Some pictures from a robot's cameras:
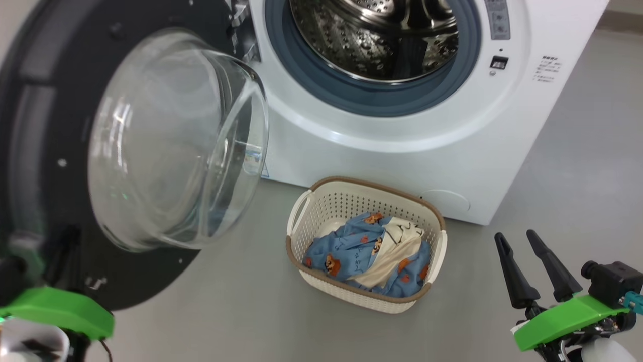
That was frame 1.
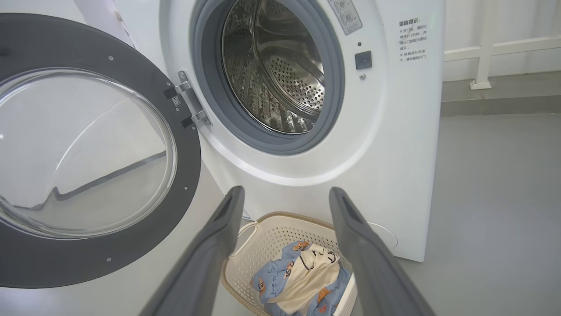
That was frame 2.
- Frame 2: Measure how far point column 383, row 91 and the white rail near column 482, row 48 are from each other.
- I'd say 38.4 in.
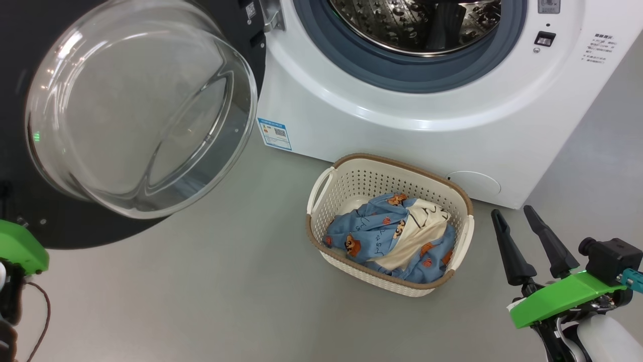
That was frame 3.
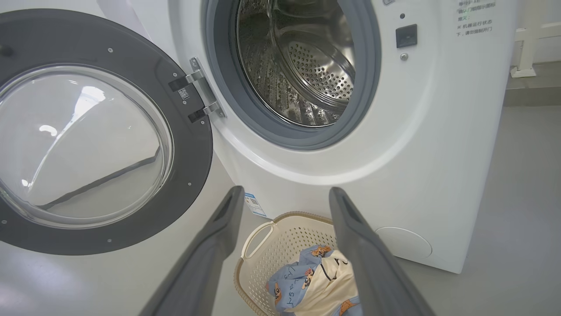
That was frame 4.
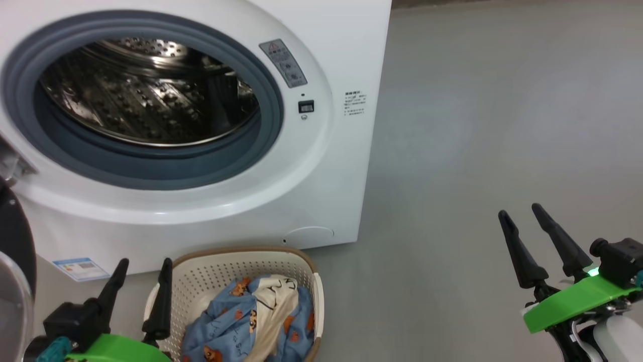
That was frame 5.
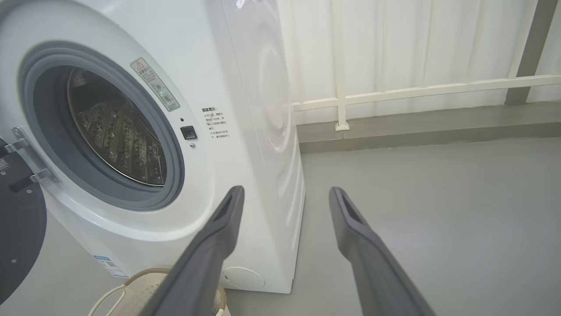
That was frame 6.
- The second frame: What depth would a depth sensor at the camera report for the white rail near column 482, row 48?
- Estimated at 33.9 in.
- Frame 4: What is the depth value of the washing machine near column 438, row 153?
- It's about 11.6 in away.
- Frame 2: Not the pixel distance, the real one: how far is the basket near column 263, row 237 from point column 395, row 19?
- I get 21.2 in.
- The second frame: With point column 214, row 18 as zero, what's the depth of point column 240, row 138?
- By about 5.9 in.
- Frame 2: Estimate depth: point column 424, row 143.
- 12.6 in or so.
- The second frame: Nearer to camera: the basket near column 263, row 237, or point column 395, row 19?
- I'd say point column 395, row 19.
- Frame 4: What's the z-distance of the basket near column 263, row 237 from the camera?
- 21.5 in from the camera.
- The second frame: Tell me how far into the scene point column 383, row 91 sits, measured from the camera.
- I'd say 12.5 in.
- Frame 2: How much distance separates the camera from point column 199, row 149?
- Looks like 22.4 in.
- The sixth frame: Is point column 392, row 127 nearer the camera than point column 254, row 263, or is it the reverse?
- Point column 254, row 263 is nearer.
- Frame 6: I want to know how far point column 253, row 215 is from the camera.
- I'd say 16.0 in.
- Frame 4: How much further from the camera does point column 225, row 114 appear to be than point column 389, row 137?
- by 7.5 in
